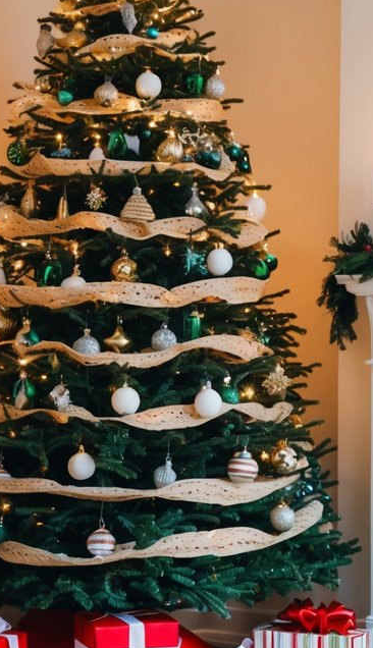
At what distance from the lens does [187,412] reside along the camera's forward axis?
410 cm

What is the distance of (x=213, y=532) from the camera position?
13.5ft

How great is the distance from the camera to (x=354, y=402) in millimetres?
4702

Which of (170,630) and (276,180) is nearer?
(170,630)

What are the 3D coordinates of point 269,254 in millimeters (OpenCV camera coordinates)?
(284, -238, 4750)

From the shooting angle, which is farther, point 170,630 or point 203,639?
point 203,639

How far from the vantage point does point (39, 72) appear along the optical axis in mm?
4523

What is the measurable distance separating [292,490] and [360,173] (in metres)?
1.09

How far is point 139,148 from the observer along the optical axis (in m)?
4.30

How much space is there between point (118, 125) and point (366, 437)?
1.35 metres

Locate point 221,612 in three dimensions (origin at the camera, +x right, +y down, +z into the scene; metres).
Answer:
(0.10, 0.84, 4.04)

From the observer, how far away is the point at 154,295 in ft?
13.5

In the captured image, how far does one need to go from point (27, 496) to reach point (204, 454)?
55 cm

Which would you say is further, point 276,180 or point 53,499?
point 276,180

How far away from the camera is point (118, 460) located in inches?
158

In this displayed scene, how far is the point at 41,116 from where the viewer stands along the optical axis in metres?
4.34

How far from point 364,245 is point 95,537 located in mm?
1288

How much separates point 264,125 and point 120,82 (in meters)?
0.98

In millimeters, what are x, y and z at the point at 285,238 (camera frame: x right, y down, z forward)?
(365, -312, 5105)

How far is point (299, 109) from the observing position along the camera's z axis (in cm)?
508

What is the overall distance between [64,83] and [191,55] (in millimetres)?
405
